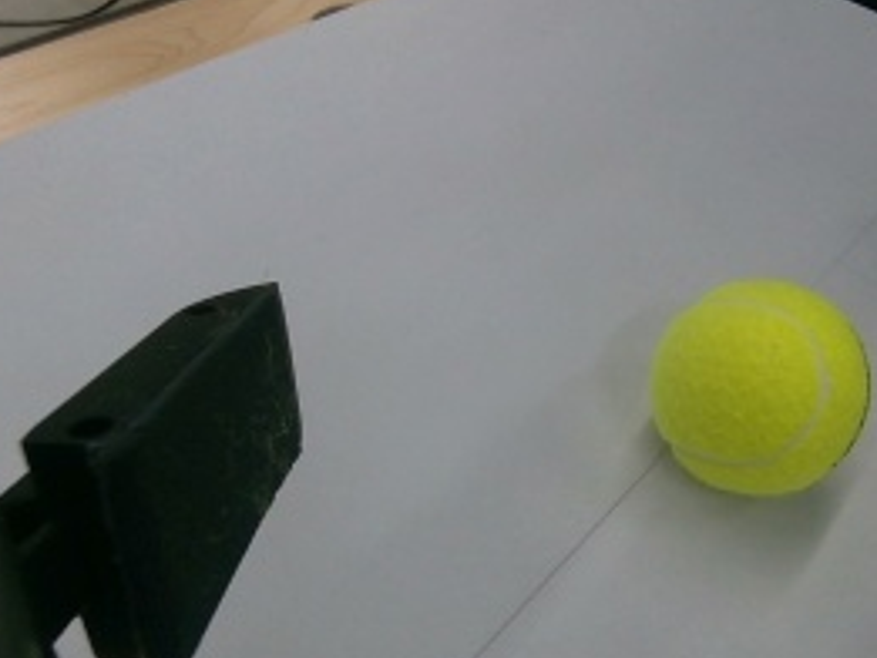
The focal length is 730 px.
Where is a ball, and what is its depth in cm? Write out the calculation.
Position in the image: (757, 387)
Endpoints: (650, 387), (868, 387)
Size in the image = 868 − 650 = 218 px
Physical size ≈ 6.1 cm
Depth = focal length × physical size ÷ size in the image = 730 × 6.1 ÷ 218 = 20.4 cm
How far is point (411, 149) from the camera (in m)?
0.325
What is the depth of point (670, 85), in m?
0.390
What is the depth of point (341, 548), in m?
0.207
